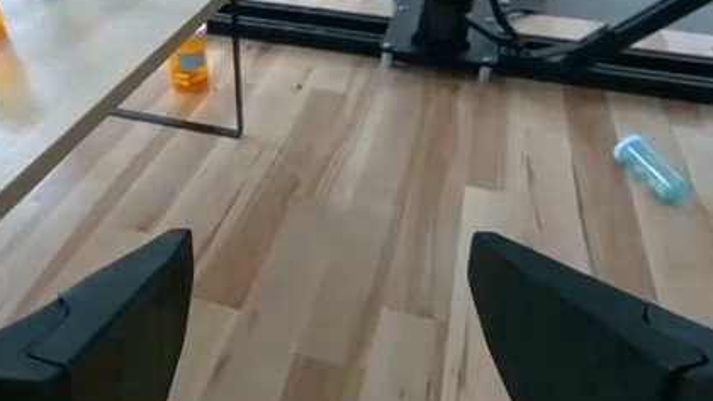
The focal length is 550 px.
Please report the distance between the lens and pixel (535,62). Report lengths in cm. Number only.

60.6

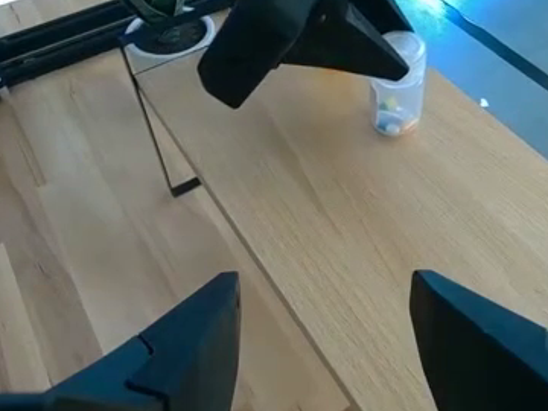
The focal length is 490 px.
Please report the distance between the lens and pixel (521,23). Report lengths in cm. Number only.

206.9

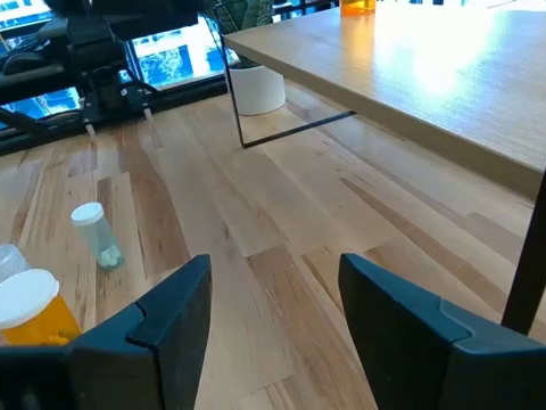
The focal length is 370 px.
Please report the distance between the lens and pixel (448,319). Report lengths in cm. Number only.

6.9

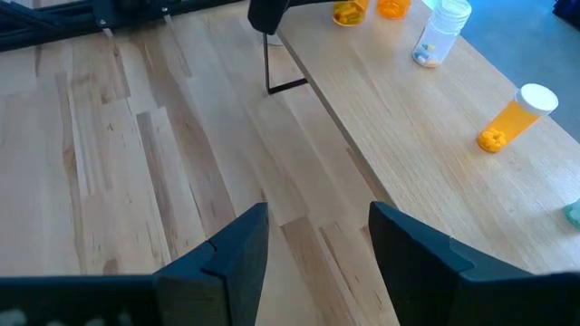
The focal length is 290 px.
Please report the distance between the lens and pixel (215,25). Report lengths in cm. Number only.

55.9

